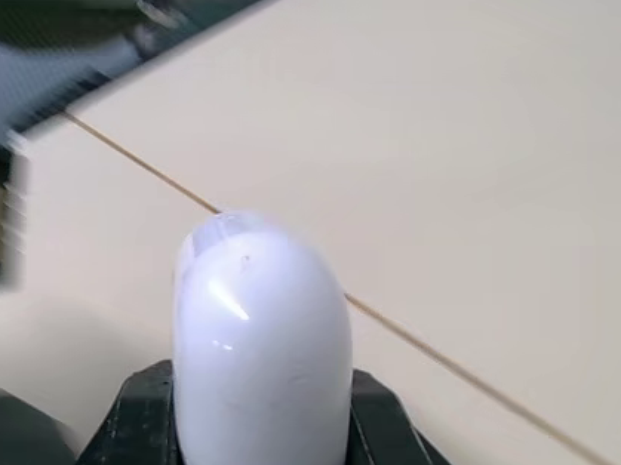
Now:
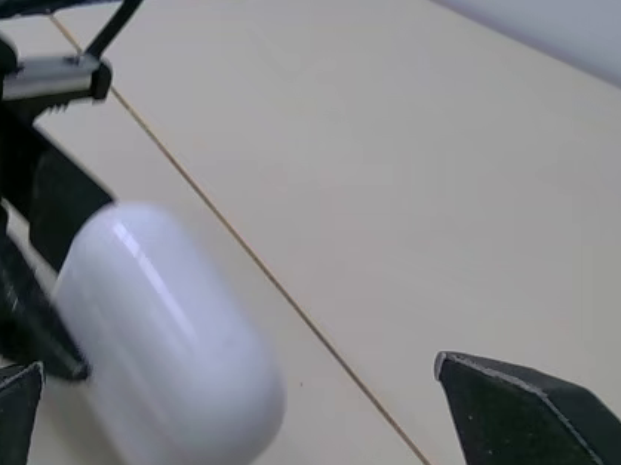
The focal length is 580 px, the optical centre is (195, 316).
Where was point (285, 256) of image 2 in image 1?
[360, 263]
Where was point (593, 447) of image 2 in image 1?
on the gripper
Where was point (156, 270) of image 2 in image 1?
moved
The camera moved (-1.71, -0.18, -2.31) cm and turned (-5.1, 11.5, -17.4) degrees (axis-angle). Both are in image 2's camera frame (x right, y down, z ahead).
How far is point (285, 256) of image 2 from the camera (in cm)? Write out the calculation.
In image 1: (360, 263)
Lens distortion: small
With the camera's turn undone = (360, 263) rotated by (5.1, -11.5, 17.4) degrees = (258, 247)
Disparity in x = 258 - 285 = -27 px
Pixels from centre = 258 - 195 = 63 px
Depth = (focal length * move right - pixels from centre * move ahead) / disparity = (580 * (-1.71) - 63 * (-2.31)) / (-27) = (-991.8 - (-145.53)) / (-27) = -846.27 / (-27) = 31.3 cm
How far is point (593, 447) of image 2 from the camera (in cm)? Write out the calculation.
In image 1: it moves with the camera, so can't triangulate
Estimated depth ~ 6.5 cm
